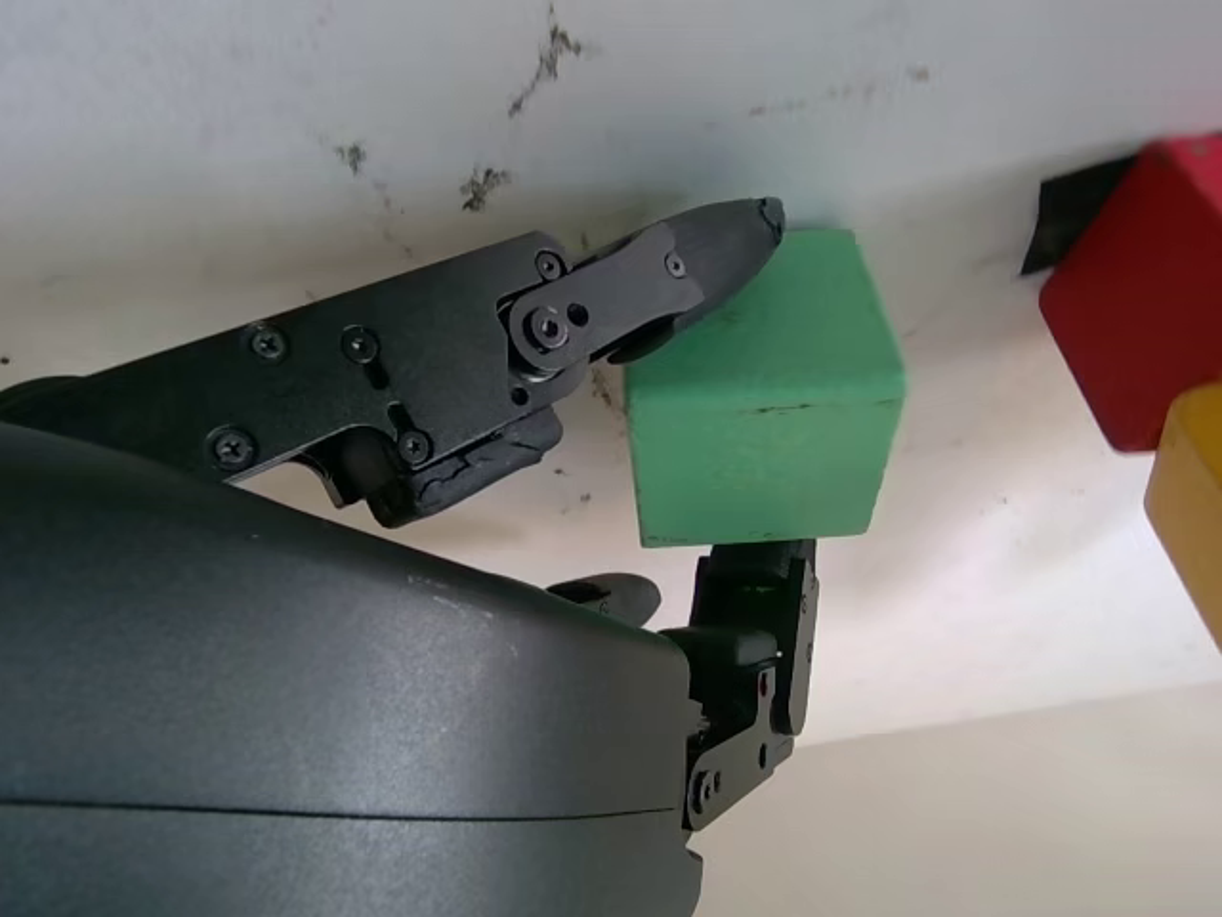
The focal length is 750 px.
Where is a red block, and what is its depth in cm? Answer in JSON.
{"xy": [1131, 304], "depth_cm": 15.5}
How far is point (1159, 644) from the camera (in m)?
0.516
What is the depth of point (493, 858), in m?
0.071
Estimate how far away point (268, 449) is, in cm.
7.7
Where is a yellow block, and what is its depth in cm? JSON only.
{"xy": [1186, 482], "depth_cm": 14.4}
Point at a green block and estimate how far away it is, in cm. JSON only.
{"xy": [766, 411], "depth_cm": 12.3}
